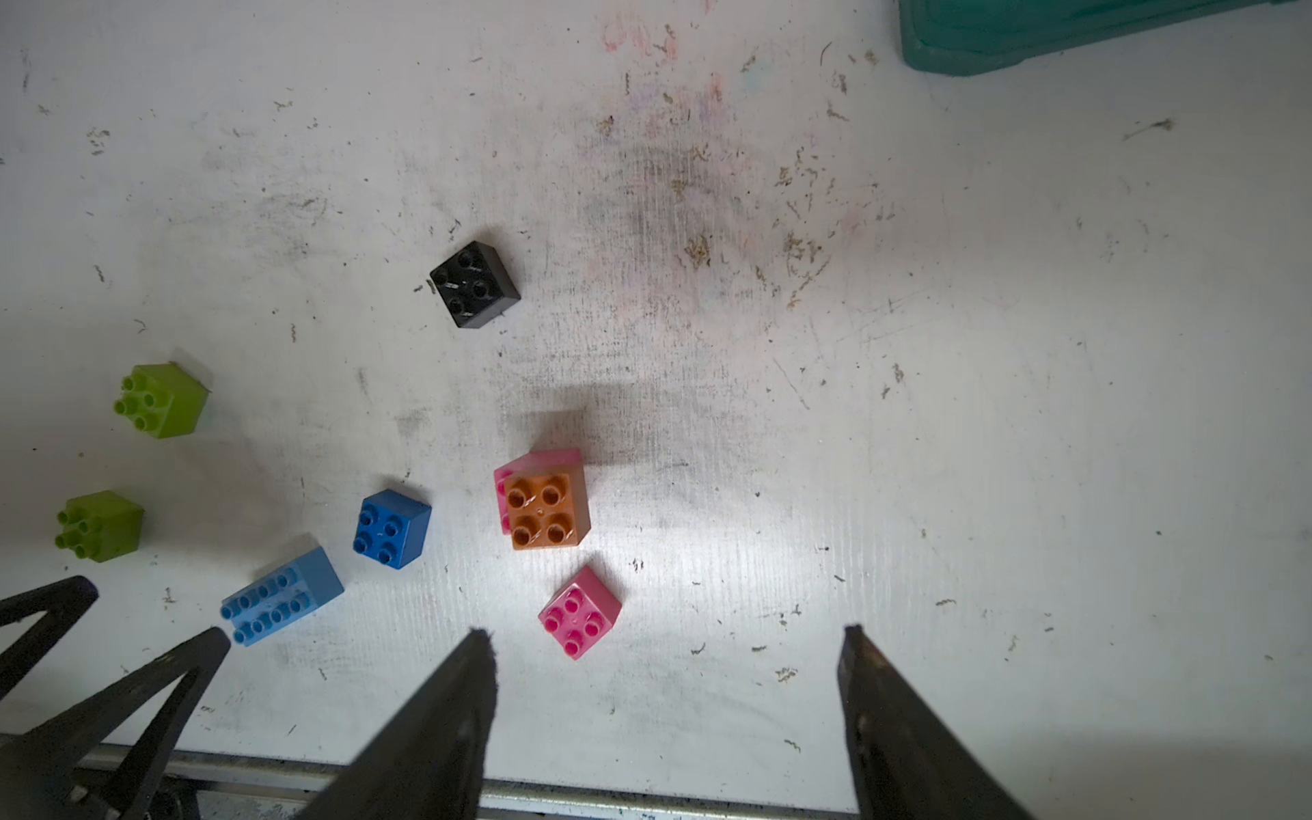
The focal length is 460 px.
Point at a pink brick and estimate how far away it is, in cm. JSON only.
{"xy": [581, 616], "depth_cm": 25.2}
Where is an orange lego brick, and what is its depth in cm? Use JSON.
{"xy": [544, 490], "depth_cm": 20.3}
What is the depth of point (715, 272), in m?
0.24
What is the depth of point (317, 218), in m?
0.27
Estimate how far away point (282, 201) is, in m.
0.28
